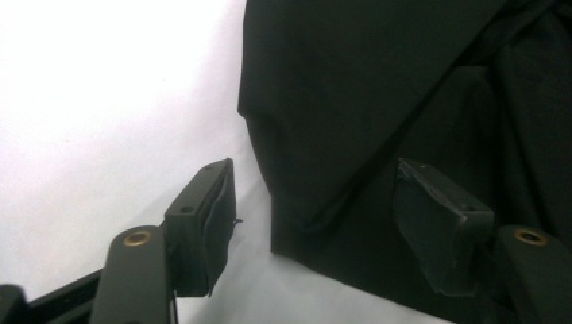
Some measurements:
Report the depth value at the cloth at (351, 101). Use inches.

The cloth at (351, 101) sits 5.6 inches from the camera.

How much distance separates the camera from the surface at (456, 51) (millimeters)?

In this image, the depth of the surface at (456, 51) is roughly 167 millimeters.

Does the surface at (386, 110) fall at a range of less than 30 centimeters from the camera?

Yep.

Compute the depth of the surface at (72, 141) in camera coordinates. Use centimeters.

The distance from the camera to the surface at (72, 141) is 12.9 centimeters.

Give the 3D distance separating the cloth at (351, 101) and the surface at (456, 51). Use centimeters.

The actual distance between the cloth at (351, 101) and the surface at (456, 51) is close to 7.8 centimeters.

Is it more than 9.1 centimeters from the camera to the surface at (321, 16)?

Yep.

